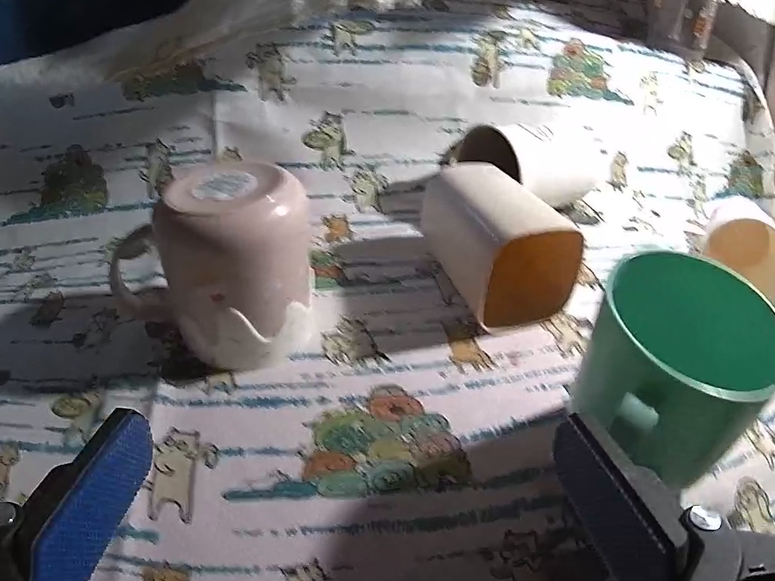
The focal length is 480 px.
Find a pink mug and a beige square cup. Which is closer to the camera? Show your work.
Pink mug: at (228, 228), depth ≈ 20.9 cm
Beige square cup: at (513, 256), depth ≈ 25.0 cm
Comparison: 20.9 < 25.0
Closer to the camera: pink mug
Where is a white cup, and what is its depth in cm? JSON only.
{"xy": [560, 164], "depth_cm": 35.0}
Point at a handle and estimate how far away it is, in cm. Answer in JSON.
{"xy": [150, 308], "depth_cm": 29.2}
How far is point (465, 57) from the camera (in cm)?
39.0
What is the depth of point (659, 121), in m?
0.420
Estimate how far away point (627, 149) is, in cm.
43.2
